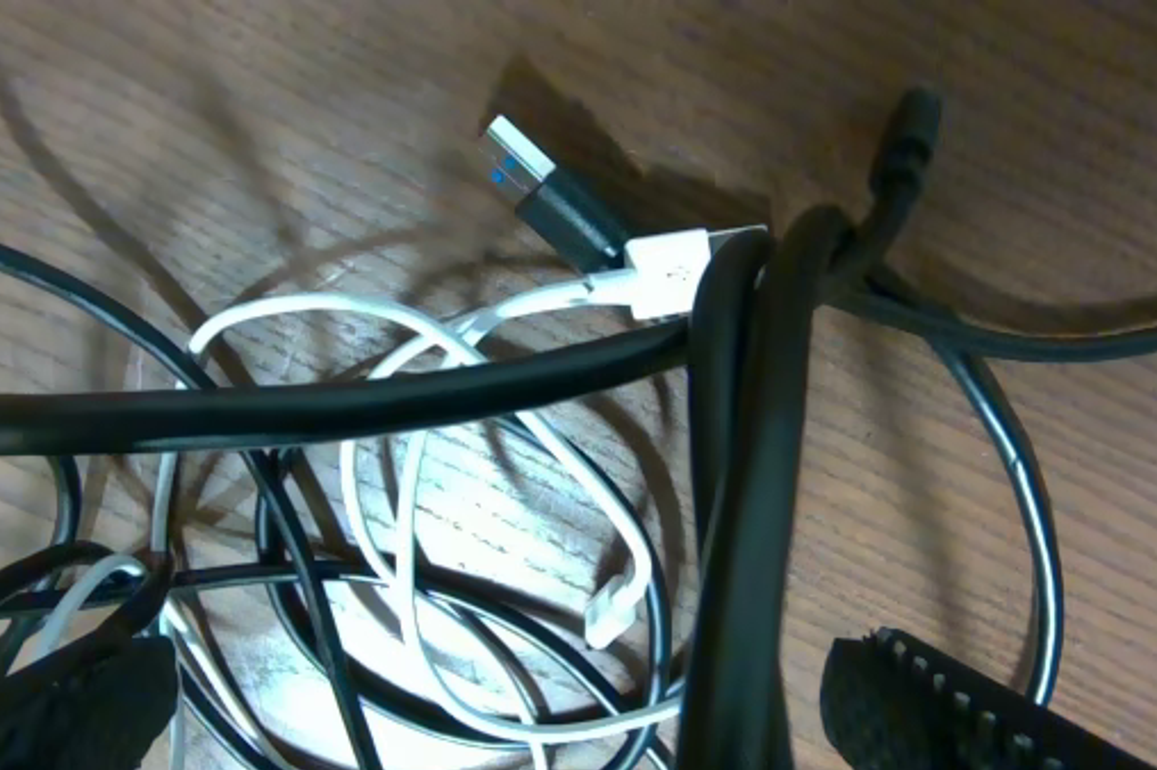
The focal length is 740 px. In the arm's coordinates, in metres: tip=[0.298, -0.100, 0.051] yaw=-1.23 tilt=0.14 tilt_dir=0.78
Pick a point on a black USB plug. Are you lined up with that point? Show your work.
Black USB plug: pixel (570, 217)
Spot straight below the gripper: (516, 477)
Error right in the picture: about 0.009 m
Error up in the picture: about 0.053 m
Picture right, in the arm's axes = (cos(yaw), sin(yaw)) = (cos(-1.23), sin(-1.23)) = (0.334, -0.942)
Picture up, in the arm's axes = (-sin(yaw), cos(yaw)) = (0.942, 0.334)
Move = error right * picture right + error up * picture up = 0.009 * (0.334, -0.942) + 0.053 * (0.942, 0.334) = (0.053, 0.009) m
Target = tip + move = (0.298, -0.100) + (0.053, 0.009) = (0.351, -0.091) m
Distance to move = sqrt(0.053^2 + 0.009^2) = 0.054 m
Lined up (within 0.02 m)? 0.054 >= 0.02, so no
